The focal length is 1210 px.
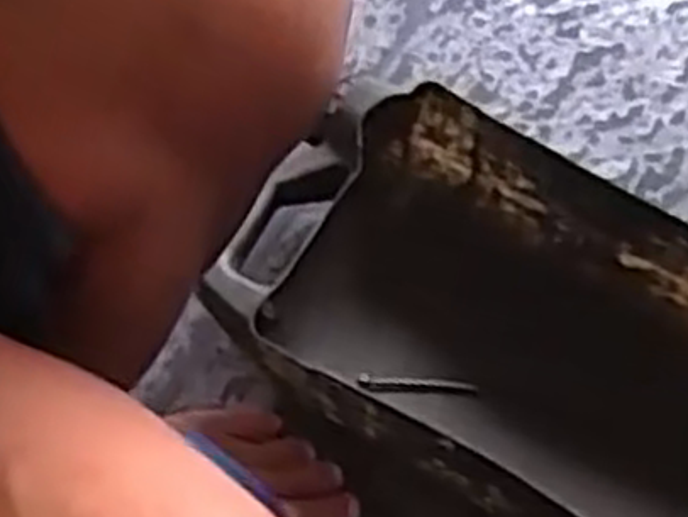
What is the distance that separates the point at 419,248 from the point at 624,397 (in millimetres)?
144

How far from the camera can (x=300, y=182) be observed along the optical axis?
2.163 ft

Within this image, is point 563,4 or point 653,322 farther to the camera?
point 563,4

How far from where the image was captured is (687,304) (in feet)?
2.23

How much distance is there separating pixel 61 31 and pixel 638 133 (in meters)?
0.53

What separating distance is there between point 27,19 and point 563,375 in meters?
0.47

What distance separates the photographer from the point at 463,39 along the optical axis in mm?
767

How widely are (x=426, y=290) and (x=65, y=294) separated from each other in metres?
0.39

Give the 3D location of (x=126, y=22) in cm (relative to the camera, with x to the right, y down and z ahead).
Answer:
(-4.8, -5.3, 27.0)

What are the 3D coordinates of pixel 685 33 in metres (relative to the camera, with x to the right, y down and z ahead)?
(0.220, -0.145, 0.760)

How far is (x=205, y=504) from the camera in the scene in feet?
0.93

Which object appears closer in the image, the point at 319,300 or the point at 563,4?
the point at 319,300

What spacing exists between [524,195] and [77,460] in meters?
0.45

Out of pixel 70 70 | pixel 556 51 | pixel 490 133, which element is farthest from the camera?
pixel 556 51

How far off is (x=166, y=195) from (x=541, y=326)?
0.40 metres

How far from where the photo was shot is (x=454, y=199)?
0.71m

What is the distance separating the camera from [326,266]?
681mm

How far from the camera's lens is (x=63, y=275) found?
0.32m

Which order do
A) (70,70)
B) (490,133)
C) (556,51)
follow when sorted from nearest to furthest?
1. (70,70)
2. (490,133)
3. (556,51)

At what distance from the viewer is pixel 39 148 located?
288 millimetres

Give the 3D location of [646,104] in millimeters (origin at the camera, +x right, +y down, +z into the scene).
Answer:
(190, -97, 743)

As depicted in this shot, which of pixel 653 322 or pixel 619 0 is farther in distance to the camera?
pixel 619 0

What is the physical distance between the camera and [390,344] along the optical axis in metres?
0.68
